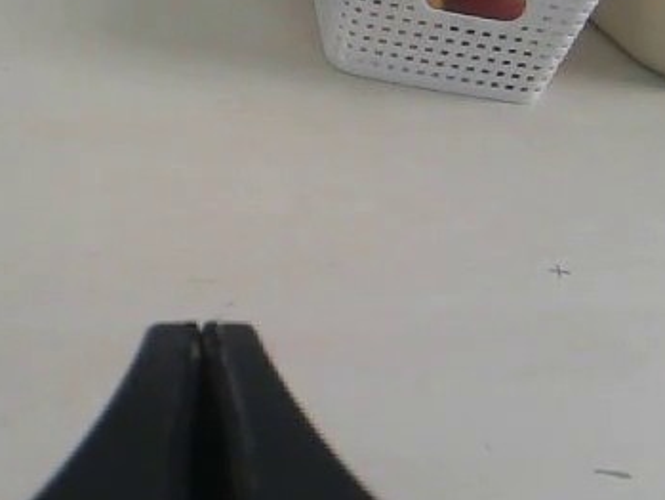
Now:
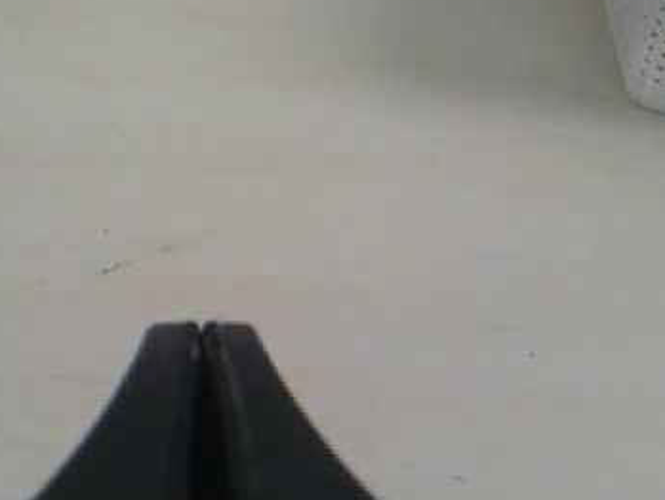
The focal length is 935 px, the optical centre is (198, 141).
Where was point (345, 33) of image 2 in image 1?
out of view
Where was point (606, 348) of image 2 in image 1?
[298, 293]
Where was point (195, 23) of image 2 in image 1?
out of view
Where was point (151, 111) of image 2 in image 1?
out of view
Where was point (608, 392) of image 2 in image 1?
[298, 333]
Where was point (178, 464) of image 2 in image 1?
on the gripper
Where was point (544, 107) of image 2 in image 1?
[253, 71]
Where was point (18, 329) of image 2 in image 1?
out of view
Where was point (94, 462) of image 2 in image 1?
on the gripper
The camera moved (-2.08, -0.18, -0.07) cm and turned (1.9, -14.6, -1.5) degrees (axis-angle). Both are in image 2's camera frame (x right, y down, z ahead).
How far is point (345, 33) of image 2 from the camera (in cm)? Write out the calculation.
Match in image 1: out of view, so can't triangulate
Estimated depth ≈ 54.0 cm
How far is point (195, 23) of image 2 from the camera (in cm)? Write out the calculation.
Match in image 1: out of view, so can't triangulate
Estimated depth ≈ 53.8 cm
